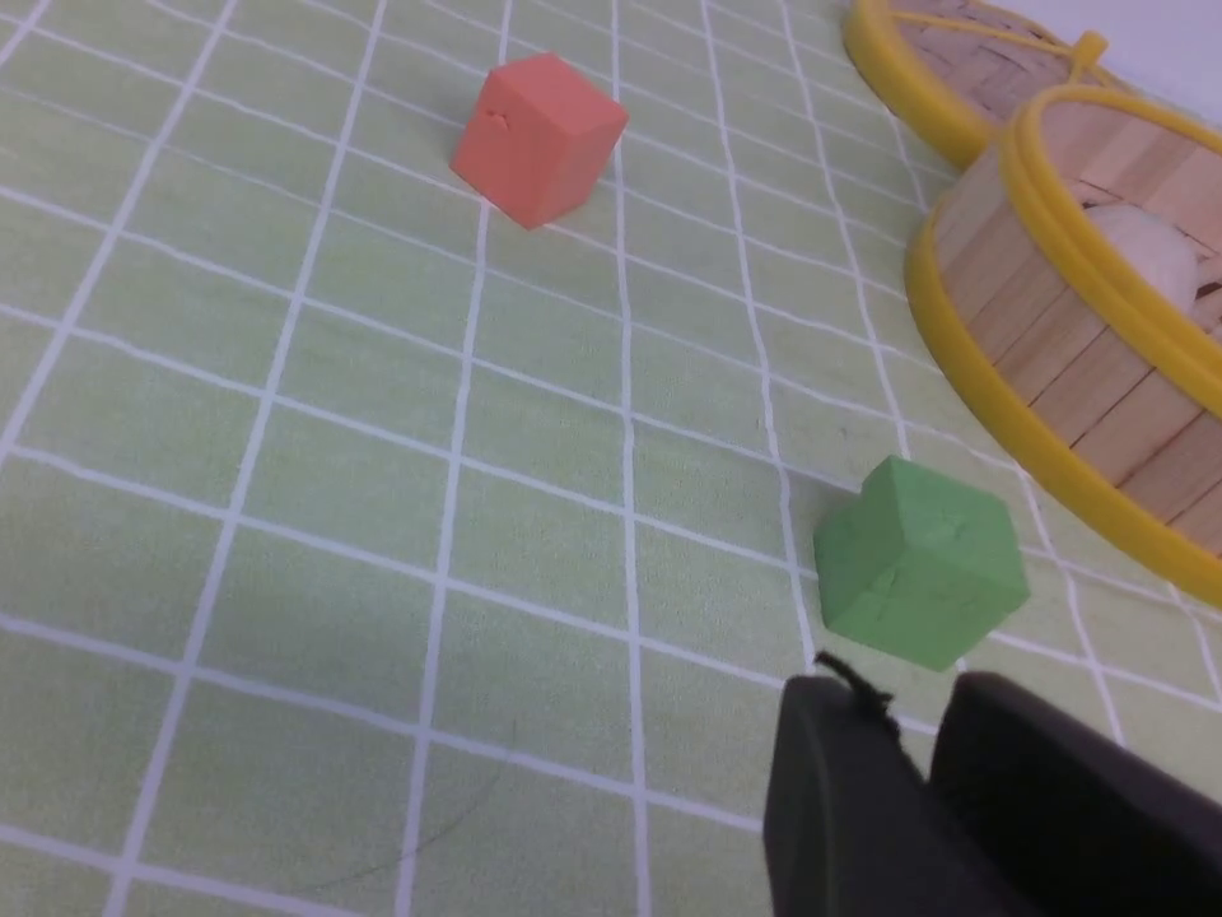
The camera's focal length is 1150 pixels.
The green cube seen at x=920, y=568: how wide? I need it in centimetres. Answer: ~5.3 centimetres
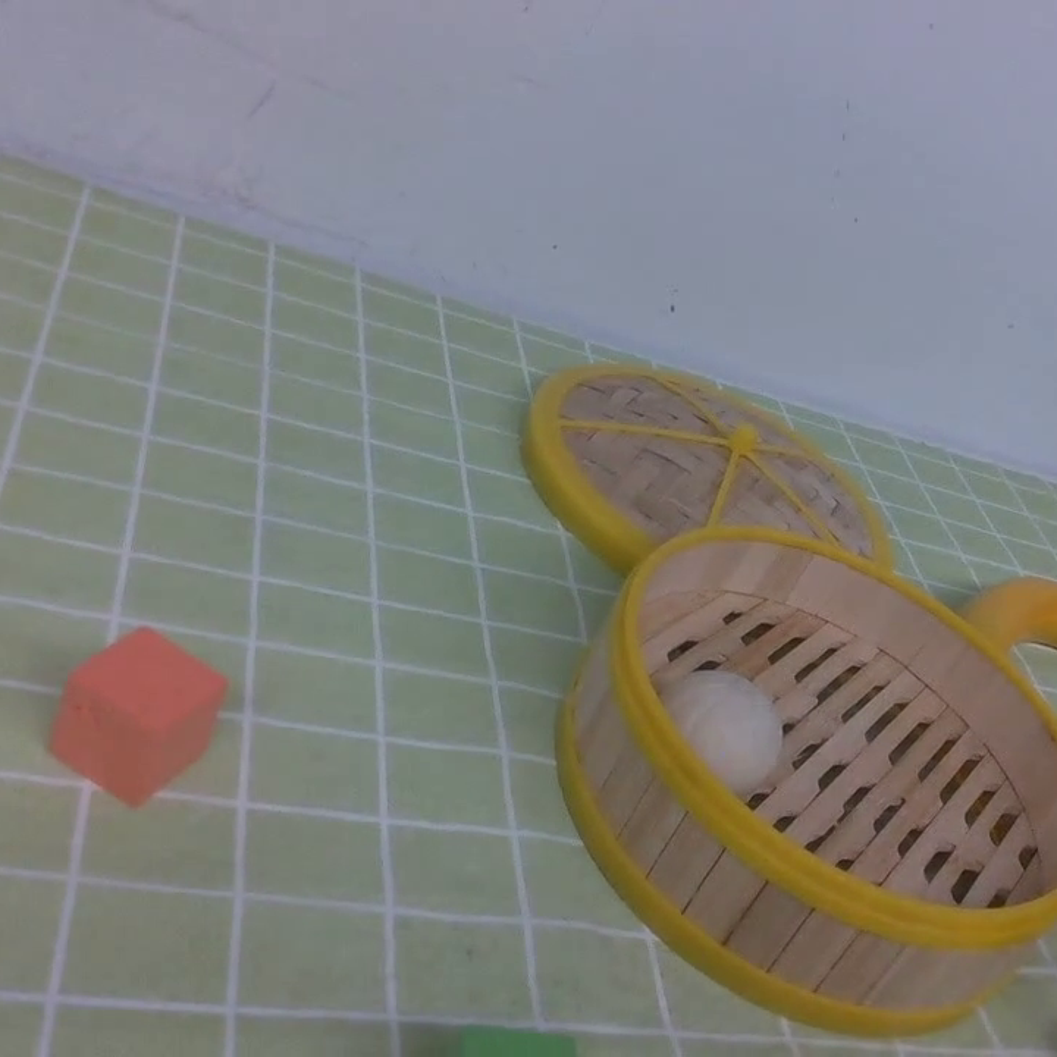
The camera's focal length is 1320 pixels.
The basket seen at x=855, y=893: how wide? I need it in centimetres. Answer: ~19.8 centimetres
